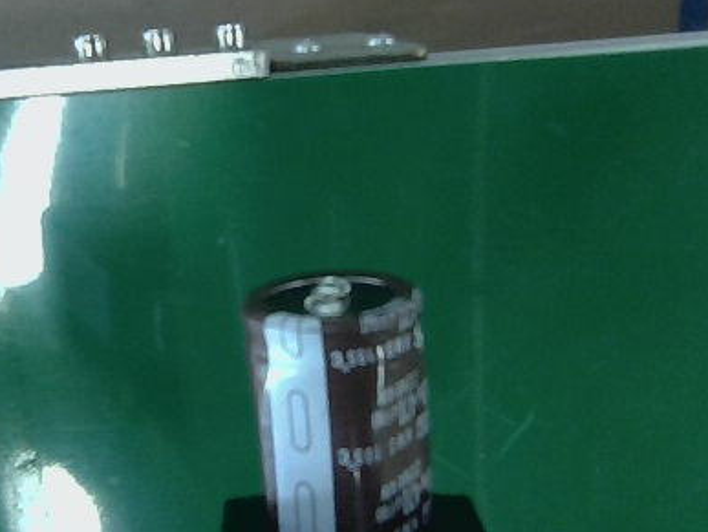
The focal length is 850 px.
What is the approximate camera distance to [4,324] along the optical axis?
0.580 ft

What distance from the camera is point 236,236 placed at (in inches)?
7.13

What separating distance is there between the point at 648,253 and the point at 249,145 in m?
0.096

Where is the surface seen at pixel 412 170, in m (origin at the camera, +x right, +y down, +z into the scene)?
(0.013, -0.021, 0.185)

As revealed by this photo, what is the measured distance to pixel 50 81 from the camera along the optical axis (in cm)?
16.1

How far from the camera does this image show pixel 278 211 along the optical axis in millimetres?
181

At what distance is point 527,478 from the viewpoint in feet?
0.697

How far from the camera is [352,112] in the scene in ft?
0.585

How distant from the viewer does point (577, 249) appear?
198mm

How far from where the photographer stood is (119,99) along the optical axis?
167 mm

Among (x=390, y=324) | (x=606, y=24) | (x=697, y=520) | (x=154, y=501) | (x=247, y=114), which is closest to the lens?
(x=390, y=324)

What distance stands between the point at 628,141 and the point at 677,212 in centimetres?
2.2

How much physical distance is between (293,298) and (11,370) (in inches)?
3.00

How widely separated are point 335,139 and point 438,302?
0.045 metres

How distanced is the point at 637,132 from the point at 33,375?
0.144 m

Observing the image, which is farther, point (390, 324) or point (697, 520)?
point (697, 520)

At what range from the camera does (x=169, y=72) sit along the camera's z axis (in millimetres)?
165

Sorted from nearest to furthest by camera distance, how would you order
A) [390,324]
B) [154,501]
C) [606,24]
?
[390,324] → [154,501] → [606,24]

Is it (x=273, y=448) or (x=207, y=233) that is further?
(x=207, y=233)

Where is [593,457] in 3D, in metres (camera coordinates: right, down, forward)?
(0.058, 0.047, 0.214)

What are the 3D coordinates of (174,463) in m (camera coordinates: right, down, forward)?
(-0.041, 0.046, 0.194)

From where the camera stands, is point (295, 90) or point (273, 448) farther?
point (295, 90)

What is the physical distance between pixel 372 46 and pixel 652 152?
2.66 inches
